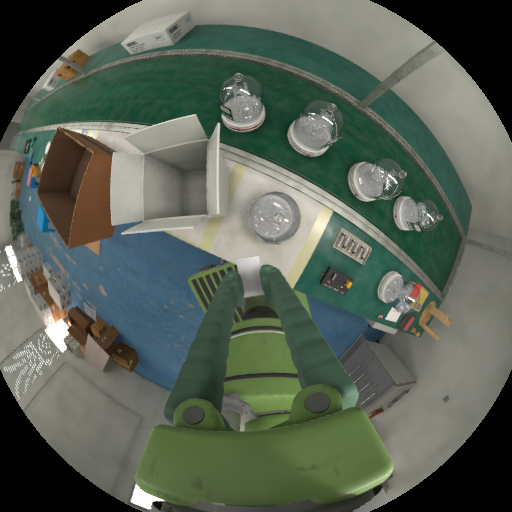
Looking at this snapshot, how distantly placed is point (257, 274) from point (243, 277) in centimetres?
2.0

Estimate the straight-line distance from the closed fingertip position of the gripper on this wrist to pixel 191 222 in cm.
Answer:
14.0

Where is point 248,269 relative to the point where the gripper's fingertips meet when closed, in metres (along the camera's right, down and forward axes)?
(-0.005, -0.018, 0.003)

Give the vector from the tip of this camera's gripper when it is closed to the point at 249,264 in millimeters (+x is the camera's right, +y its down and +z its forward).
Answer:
(-3, -25, 2)

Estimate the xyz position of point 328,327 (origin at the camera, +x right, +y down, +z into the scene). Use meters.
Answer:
(0.762, 0.751, 1.552)

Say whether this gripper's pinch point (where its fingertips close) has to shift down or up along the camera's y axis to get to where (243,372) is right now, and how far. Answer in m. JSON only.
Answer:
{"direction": "down", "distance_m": 0.199}

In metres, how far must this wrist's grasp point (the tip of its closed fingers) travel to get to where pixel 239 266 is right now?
0.03

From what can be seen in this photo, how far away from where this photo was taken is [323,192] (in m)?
0.51

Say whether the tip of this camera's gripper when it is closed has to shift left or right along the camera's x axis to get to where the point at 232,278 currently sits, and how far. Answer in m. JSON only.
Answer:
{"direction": "left", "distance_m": 0.024}

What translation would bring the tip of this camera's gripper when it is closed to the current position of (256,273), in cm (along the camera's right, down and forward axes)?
(0.6, -1.3, 0.4)

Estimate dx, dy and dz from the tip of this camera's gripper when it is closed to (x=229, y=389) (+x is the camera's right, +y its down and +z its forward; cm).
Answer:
(-4.5, 21.9, 1.9)

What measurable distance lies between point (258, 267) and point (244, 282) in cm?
2.9

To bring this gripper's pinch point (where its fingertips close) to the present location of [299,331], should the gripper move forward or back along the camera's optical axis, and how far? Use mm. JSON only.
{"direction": "back", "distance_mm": 141}

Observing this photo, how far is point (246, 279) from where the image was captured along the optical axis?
0.773 ft

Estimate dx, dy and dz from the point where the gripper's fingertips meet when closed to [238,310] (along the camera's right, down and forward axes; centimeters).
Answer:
(-9.1, 26.4, 66.5)

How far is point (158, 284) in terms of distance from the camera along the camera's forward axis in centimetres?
142.5

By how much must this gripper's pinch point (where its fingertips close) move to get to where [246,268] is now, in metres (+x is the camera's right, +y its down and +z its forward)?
(-0.007, -0.020, 0.003)

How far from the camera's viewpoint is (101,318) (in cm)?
158.8

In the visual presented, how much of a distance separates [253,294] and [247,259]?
0.05m

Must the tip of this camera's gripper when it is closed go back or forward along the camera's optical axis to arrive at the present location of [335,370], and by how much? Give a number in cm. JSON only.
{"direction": "back", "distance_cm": 17.6}
